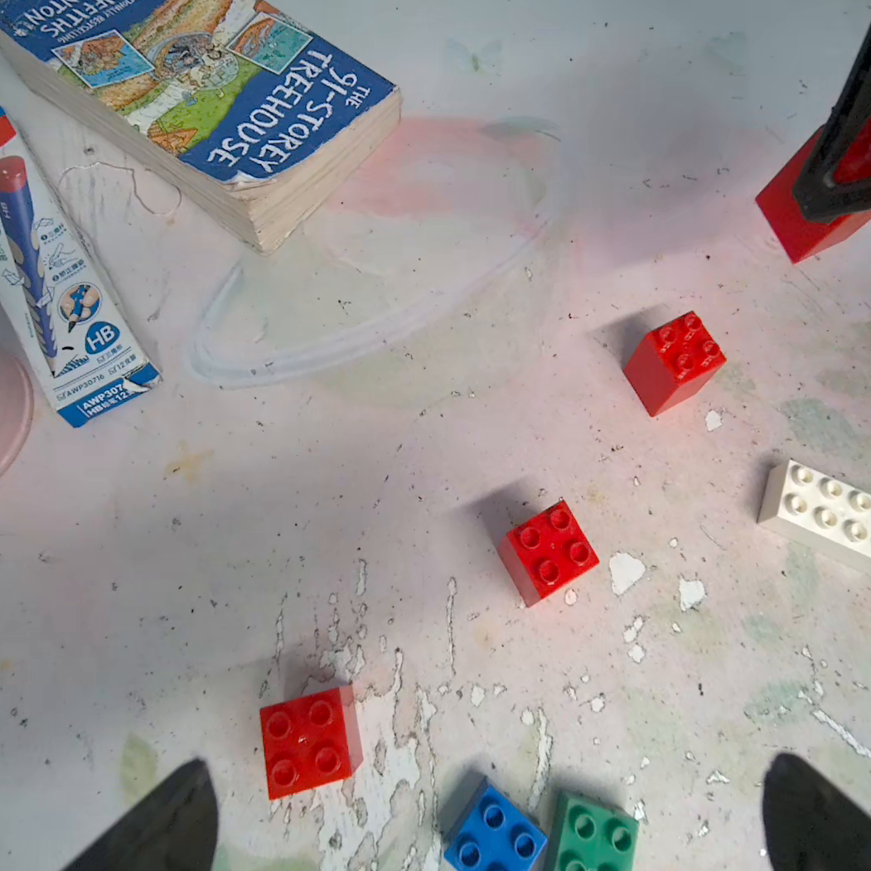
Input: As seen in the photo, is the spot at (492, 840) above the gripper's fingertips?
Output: No
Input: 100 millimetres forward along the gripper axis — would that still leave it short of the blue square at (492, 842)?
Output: No
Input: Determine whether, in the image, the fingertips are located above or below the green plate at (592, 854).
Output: Above
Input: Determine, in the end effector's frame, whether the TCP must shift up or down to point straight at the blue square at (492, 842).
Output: Down
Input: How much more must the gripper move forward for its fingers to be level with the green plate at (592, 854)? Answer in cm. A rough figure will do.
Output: Approximately 7 centimetres
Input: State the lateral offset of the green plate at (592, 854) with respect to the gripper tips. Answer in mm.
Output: Right by 43 millimetres
